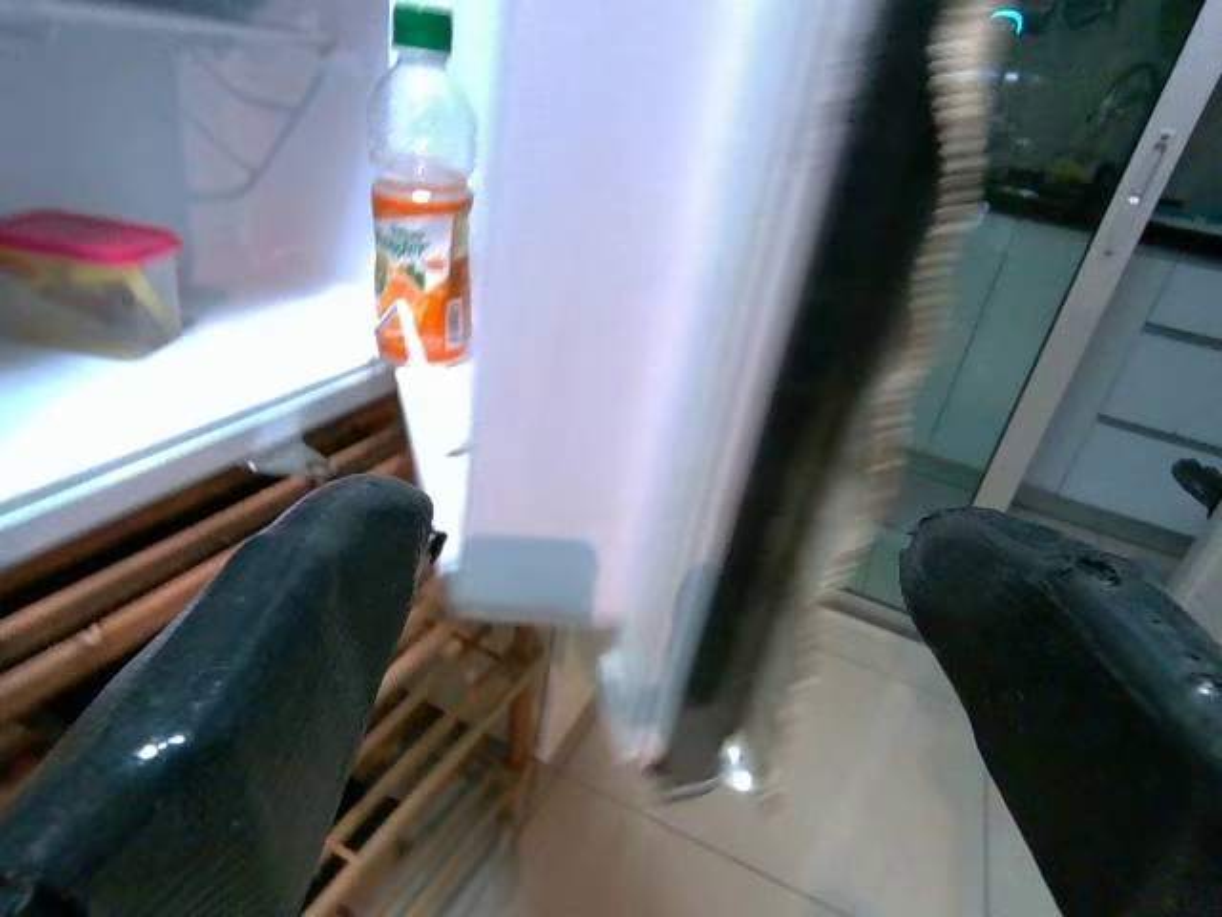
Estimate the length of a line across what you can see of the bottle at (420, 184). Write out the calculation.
Actual size ≈ 4.9 cm
Endpoints: (375, 184), (466, 184)
Apparent size = 466 - 375 = 91 px
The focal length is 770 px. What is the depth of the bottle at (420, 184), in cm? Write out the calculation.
Depth = focal length · actual size / apparent size = 770 · 4.9 / 91 = 41.5 cm
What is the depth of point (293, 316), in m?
0.529
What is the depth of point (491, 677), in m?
0.812
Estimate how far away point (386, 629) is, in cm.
9.0
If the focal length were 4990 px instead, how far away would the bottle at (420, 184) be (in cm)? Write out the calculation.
Depth = focal length · actual size / apparent size = 4990 · 4.9 / 91 = 268.7 cm
